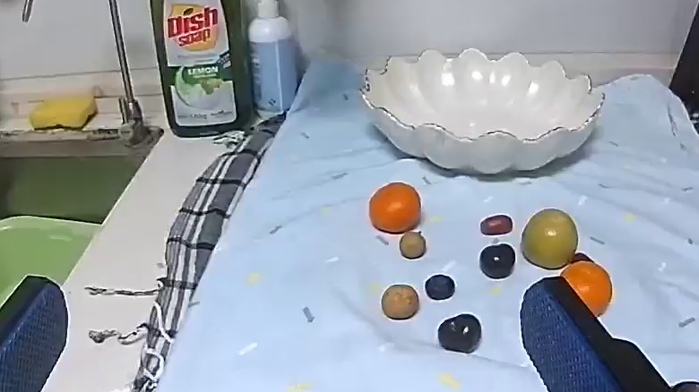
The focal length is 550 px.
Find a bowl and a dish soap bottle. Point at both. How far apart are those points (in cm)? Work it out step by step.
Bowl: at (477, 115), depth ~ 67.5 cm
Dish soap bottle: at (198, 17), depth ~ 63.2 cm
Gap in the image plane ~ 36.3 cm
Depth gap = 67.5 - 63.2 = 4.3 cm
Straight-line distance = sqrt(gap in the image plane**2 + depth gap**2) = sqrt(36.3**2 + 4.3**2) = 36.6 cm
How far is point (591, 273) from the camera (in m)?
0.344
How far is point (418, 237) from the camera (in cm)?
43.6
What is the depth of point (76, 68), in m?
0.801
